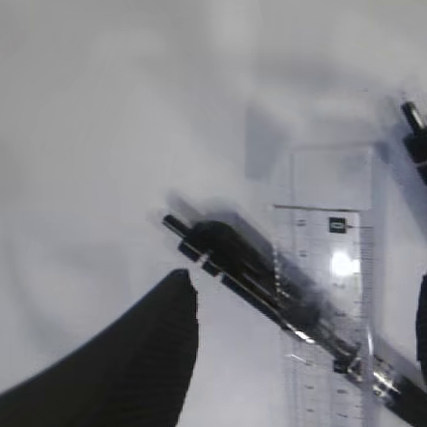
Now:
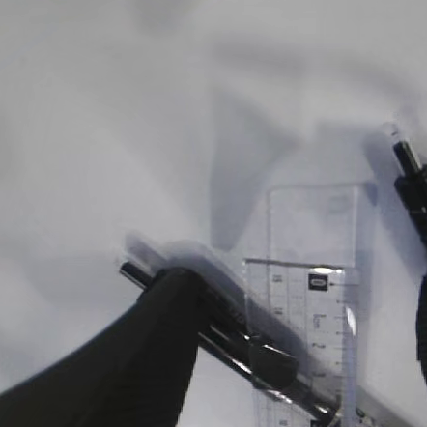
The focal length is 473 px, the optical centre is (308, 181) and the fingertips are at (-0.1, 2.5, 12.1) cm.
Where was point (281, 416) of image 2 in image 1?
[306, 356]
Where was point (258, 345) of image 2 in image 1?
[285, 291]
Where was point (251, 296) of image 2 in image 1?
[279, 239]
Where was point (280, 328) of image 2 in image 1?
[304, 270]
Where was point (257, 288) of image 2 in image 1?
[283, 232]
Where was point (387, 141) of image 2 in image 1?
[396, 102]
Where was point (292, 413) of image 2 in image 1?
[316, 354]
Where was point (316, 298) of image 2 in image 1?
[336, 240]
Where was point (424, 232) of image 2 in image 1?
out of view
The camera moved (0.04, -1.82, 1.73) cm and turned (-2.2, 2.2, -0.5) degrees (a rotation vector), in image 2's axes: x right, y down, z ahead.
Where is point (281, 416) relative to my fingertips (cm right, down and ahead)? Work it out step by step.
Match in image 1: (306, 356)
Lens distortion: small
Without the rotation = (306, 356) rotated by (2.2, -2.2, 0.5) degrees = (287, 336)
Parallax in y = 336 − 416 = -80 px
Pixels from centre = 336 − 181 = 155 px
Depth = (focal length × move down − pixels from centre × move ahead) / parallax = (473 × (-1.82) − 155 × 1.73) / (-80) = (-860.86 − 268.15) / (-80) = -1129.01 / (-80) = 14.1 cm
Right of the camera = (x − centre x) × depth / focal length = (281 − 308) × 14.1 / 473 = -0.8 cm
Down from the camera = (y − centre y) × depth / focal length = (416 − 181) × 14.1 / 473 = 7.0 cm
From the fingertips = (right, down, depth) − fingertips = (-0.8, 7.0, 14.1) − (-0.1, 2.5, 12.1) = (-0.7, 4.5, 2.0) cm
If I closed now, would that point be between the fingertips? no
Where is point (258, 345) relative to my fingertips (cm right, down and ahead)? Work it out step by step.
Match in image 1: (285, 291)
Lens distortion: small
Without the rotation = (285, 291) rotated by (2.2, -2.2, 0.5) degrees = (266, 272)
Parallax in y = 272 − 345 = -73 px
Pixels from centre = 272 − 181 = 91 px
Depth = (focal length × move down − pixels from centre × move ahead) / parallax = (473 × (-1.82) − 91 × 1.73) / (-73) = (-860.86 − 157.43) / (-73) = -1018.29 / (-73) = 13.9 cm
Right of the camera = (x − centre x) × depth / focal length = (258 − 308) × 13.9 / 473 = -1.5 cm
Down from the camera = (y − centre y) × depth / focal length = (345 − 181) × 13.9 / 473 = 4.8 cm
From the fingertips = (right, down, depth) − fingertips = (-1.5, 4.8, 13.9) − (-0.1, 2.5, 12.1) = (-1.4, 2.3, 1.8) cm
If I closed now, would that point be between the fingertips? no
